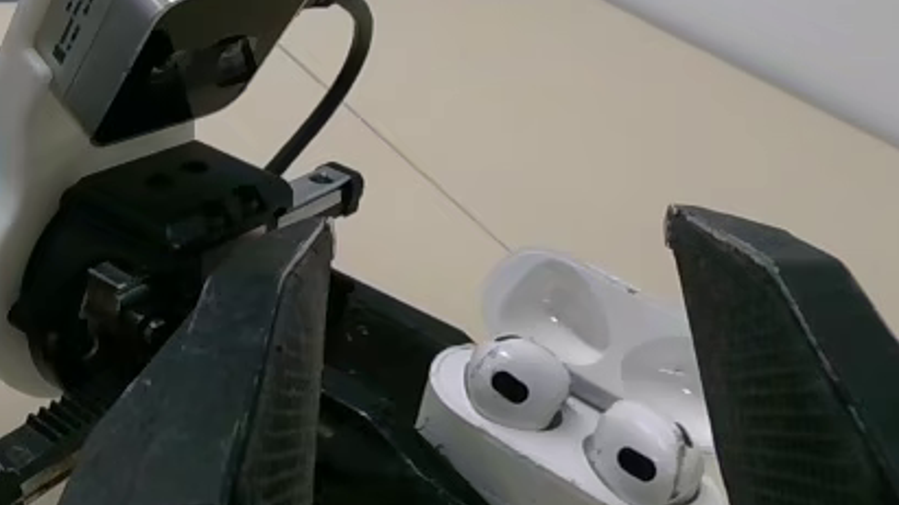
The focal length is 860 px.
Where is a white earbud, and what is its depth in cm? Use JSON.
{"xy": [515, 377], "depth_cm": 13.8}
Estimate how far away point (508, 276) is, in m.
0.159
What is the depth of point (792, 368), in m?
0.071
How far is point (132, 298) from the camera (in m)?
0.160
